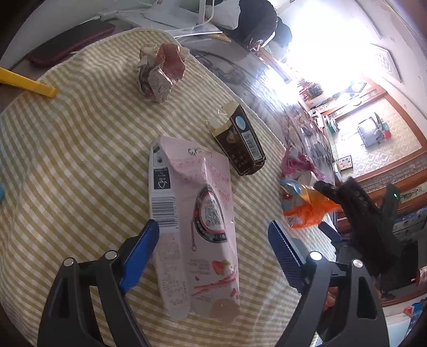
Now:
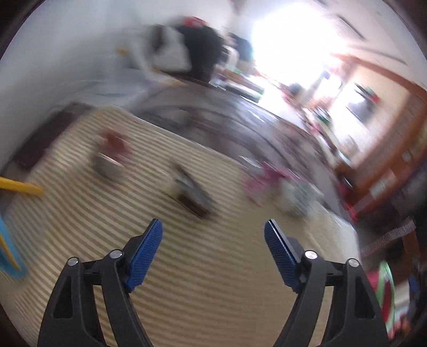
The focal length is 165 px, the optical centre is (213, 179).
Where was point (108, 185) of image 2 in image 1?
[146, 104]
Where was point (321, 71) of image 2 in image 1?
[347, 85]
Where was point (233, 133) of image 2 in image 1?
[269, 104]
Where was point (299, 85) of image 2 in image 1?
[320, 87]
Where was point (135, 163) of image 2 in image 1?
[180, 92]
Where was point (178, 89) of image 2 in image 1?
[224, 43]
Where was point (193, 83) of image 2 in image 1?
[238, 44]
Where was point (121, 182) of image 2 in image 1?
[162, 105]
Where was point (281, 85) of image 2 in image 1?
[302, 80]
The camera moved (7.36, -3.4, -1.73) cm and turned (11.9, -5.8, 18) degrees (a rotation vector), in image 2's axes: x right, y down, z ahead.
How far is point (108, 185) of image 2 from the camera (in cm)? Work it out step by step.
Match in image 1: (146, 104)
Lens distortion: too large to triangulate
Estimated depth ≈ 20.4 cm
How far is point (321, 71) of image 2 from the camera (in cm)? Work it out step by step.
Match in image 1: (347, 85)
Lens distortion: too large to triangulate
Estimated depth ≈ 311.3 cm
